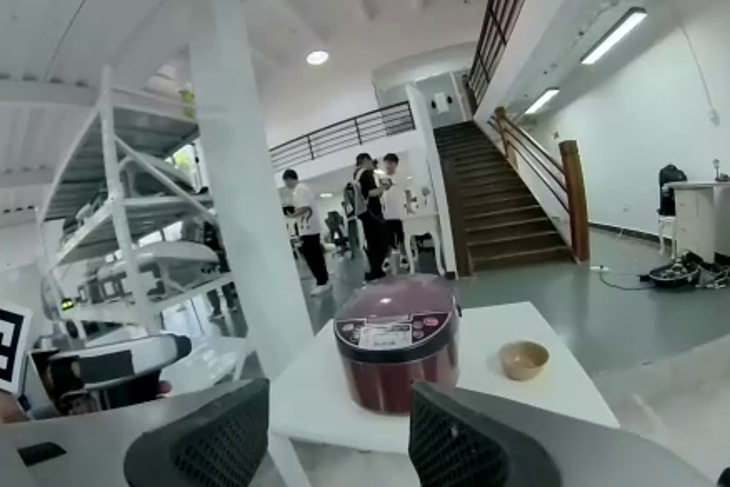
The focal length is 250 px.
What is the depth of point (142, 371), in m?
0.153
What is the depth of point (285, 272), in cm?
124.4
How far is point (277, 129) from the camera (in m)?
7.271
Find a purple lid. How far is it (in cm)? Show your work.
Location: (404, 294)
Endpoints: (347, 301), (453, 290)
Span in pixels = √((453 − 347)² + (301 − 290)²) = 107 px
Physical span ≈ 23.1 cm
Distance from the camera = focal length × physical span / span in pixels = 250 × 23.1 / 107 = 54.0 cm
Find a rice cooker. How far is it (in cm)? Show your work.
Location: (395, 332)
Endpoints: (337, 344), (455, 344)
Span in pixels = 455 − 337 = 118 px
Physical span ≈ 20.9 cm
Distance from the camera = focal length × physical span / span in pixels = 250 × 20.9 / 118 = 44.3 cm
